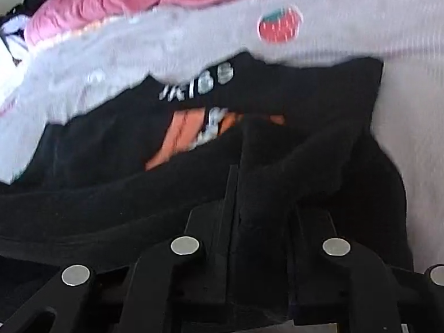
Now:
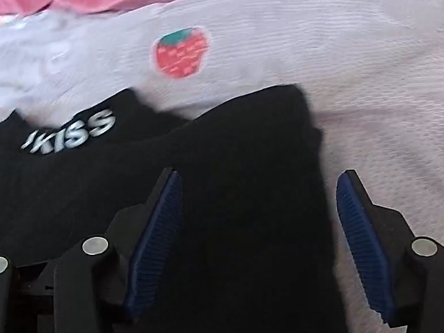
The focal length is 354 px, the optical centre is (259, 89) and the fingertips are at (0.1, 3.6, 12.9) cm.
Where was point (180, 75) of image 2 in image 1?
[281, 41]
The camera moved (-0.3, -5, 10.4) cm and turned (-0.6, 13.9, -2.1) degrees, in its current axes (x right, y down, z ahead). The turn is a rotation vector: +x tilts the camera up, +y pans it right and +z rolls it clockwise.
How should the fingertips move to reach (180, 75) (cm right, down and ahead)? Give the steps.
Same point in image 1: (281, 41)
Lens distortion: small
Without the rotation = (281, 41) rotated by (0.6, -13.9, 2.1) degrees = (196, 36)
Shift in y = 36 - 75 = -39 px
Pixels from centre = 36 - 89 = -53 px
Depth = (focal length * move down - pixels from centre * move ahead) / shift = (354 * (-5) - (-53) * 10.4) / (-39) = (-1770 - (-551.2)) / (-39) = -1218.8 / (-39) = 31.3 cm
Right of the camera = (x - centre x) * depth / focal length = (180 - 259) * 31.3 / 354 = -7.0 cm
Down from the camera = (y - centre y) * depth / focal length = (75 - 89) * 31.3 / 354 = -1.2 cm
From the fingertips = (right, down, depth) - fingertips = (-7.0, -1.2, 31.3) - (0.1, 3.6, 12.9) = (-7.1, -4.8, 18.4) cm
Between the fingers? no
